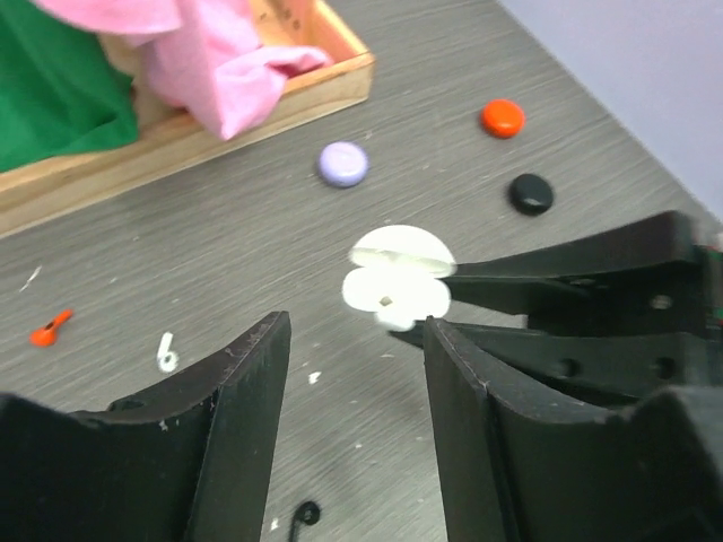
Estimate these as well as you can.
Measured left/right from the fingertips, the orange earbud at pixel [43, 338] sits 23 cm to the left.
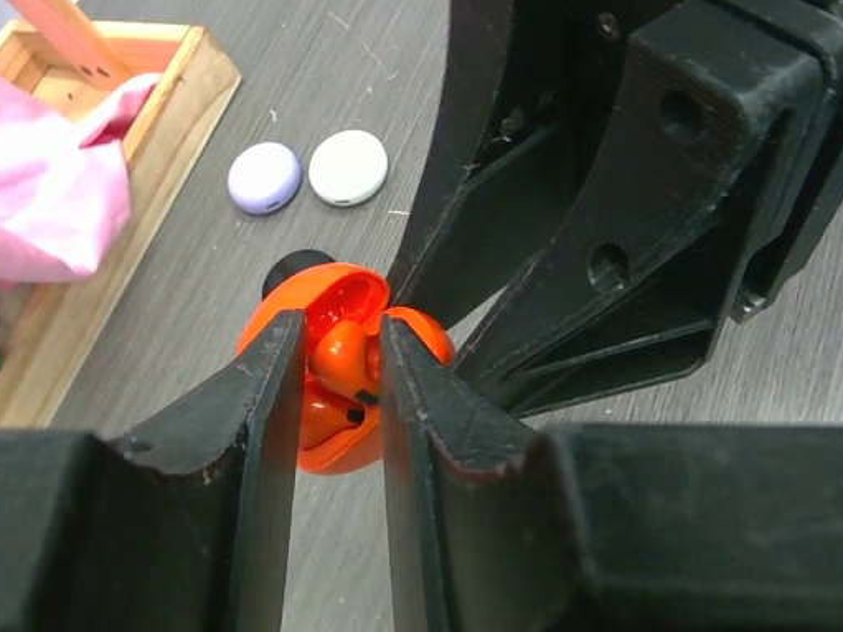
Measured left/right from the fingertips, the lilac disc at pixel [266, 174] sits 5 cm to the left.
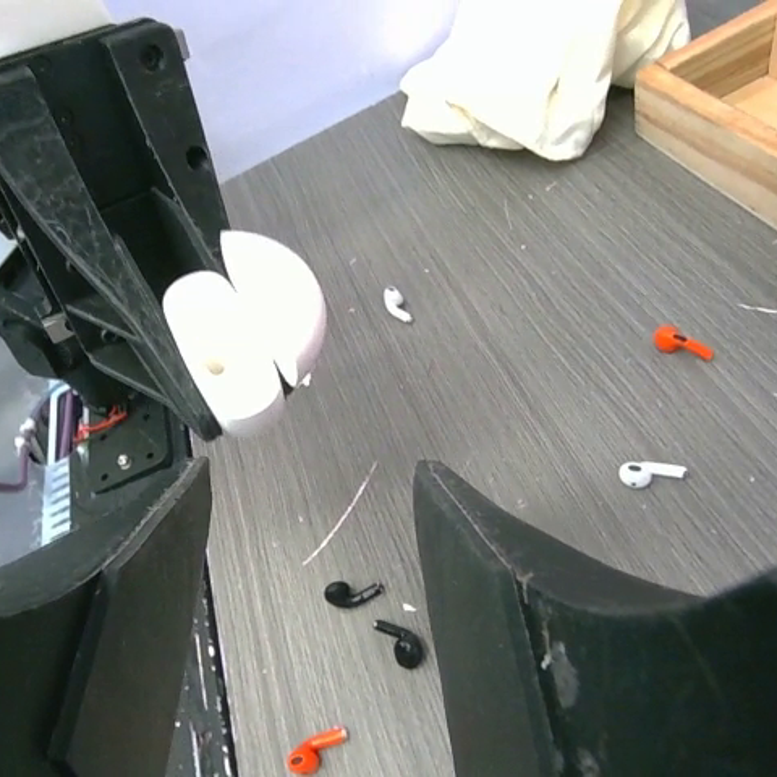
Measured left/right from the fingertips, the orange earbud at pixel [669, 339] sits 21 cm to the right.
